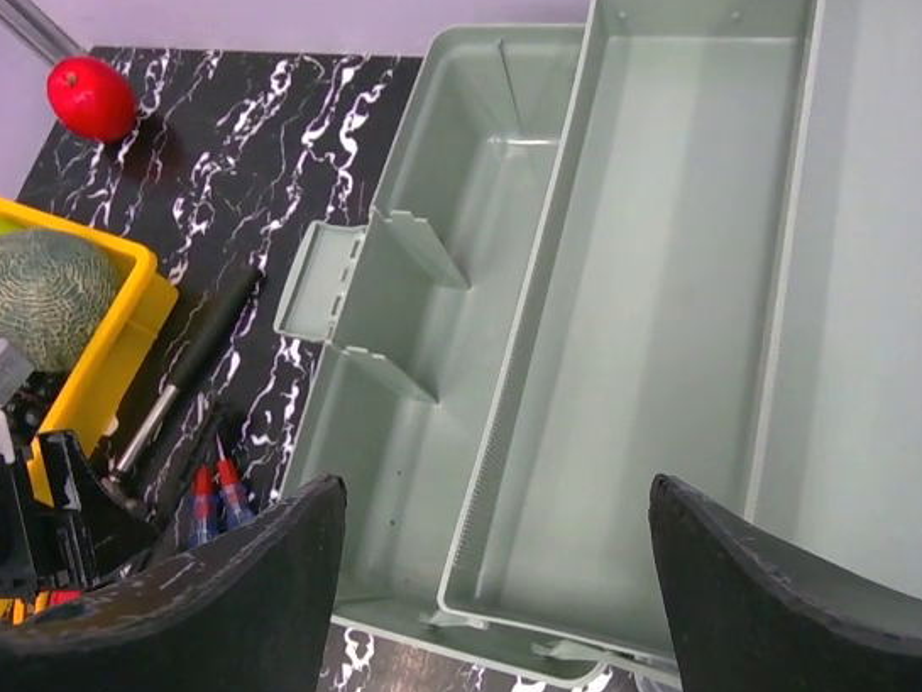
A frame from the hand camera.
**Question:** What is the lateral distance, with direction, from the gripper tips to the open toolbox near (450, 435) in metres?
**Answer:** left by 0.041

**Question:** Report the depth value at the open toolbox near (450, 435). Give it in metres. Leave out the unit.
**Answer:** 0.508

